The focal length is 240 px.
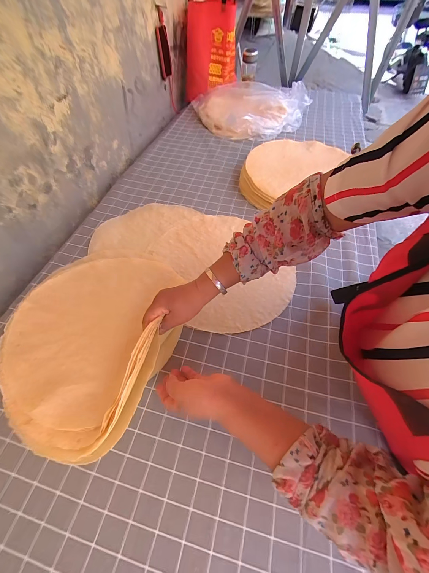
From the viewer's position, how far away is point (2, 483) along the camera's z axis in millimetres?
361

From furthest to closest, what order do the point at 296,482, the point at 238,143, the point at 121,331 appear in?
the point at 238,143 → the point at 121,331 → the point at 296,482

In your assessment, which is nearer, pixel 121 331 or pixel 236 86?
pixel 121 331

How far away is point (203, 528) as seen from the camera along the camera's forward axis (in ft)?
1.110

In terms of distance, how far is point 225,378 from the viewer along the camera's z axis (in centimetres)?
35.2

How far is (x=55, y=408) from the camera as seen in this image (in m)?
0.394

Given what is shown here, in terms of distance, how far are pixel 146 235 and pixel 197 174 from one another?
1.062ft

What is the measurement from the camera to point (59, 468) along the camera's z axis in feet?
1.221

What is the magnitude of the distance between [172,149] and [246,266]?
76.0 centimetres

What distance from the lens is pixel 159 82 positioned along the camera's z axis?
1.025 metres

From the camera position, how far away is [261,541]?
0.334 metres

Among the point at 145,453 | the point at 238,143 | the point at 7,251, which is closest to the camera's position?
the point at 145,453

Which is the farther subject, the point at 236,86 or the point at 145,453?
the point at 236,86

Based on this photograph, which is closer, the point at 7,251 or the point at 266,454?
the point at 266,454

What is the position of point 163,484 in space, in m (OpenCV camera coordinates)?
(-0.078, 0.304, 0.365)

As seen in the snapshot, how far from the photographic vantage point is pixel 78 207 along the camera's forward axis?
0.794 meters

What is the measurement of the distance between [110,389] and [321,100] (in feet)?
4.930

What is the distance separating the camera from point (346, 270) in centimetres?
60.1

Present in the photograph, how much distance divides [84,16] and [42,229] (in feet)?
1.967

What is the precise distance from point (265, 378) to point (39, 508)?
0.401 metres

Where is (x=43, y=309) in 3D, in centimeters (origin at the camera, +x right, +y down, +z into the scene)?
(-35.7, 4.8, 48.7)

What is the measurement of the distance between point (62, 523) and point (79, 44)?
1067mm

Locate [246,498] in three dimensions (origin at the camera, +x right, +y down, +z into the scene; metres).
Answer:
(0.047, 0.317, 0.359)
